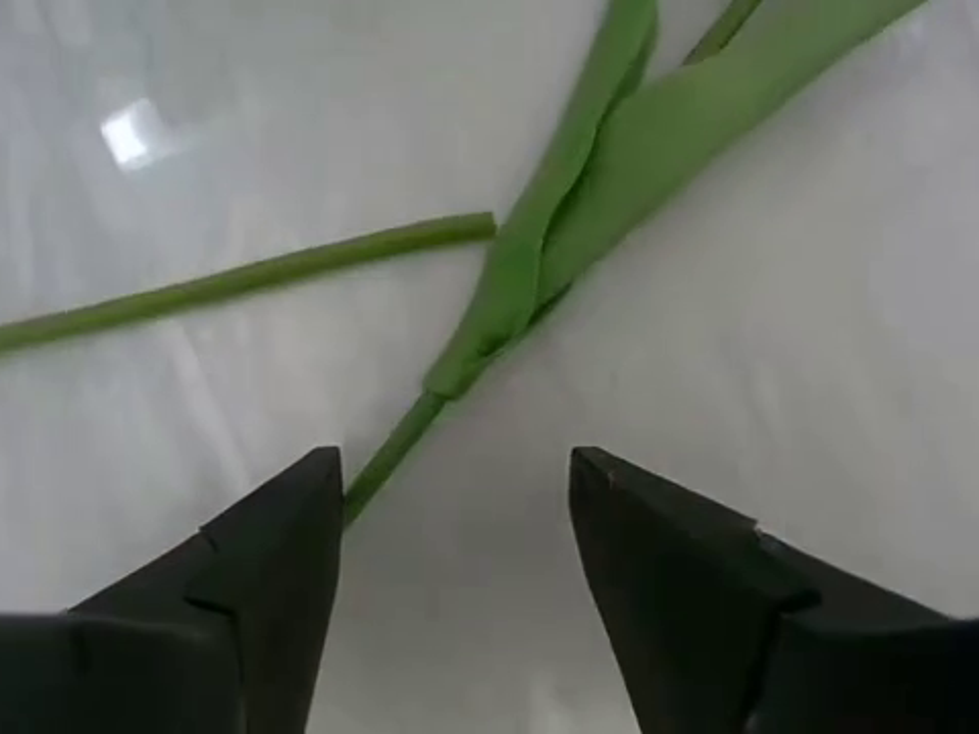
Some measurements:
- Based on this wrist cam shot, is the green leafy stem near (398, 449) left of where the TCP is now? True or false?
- true
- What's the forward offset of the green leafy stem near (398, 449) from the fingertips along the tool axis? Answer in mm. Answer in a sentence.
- The gripper's remaining advance to be level with the green leafy stem near (398, 449) is 10 millimeters.
